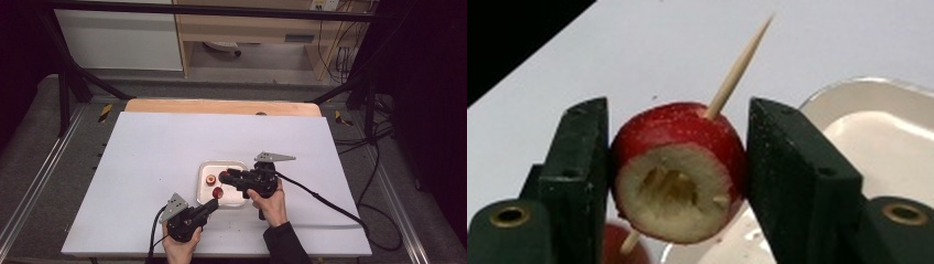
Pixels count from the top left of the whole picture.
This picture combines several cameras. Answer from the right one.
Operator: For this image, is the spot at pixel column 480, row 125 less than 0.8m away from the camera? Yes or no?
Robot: Yes.
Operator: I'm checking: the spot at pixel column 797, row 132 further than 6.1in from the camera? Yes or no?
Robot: No.
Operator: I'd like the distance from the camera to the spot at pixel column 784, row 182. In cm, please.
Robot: 8.0cm.
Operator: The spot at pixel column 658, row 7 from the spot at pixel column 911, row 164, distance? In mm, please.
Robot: 284mm.
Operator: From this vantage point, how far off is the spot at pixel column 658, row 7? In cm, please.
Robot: 43.8cm.
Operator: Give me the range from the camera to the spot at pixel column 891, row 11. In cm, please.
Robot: 29.8cm.
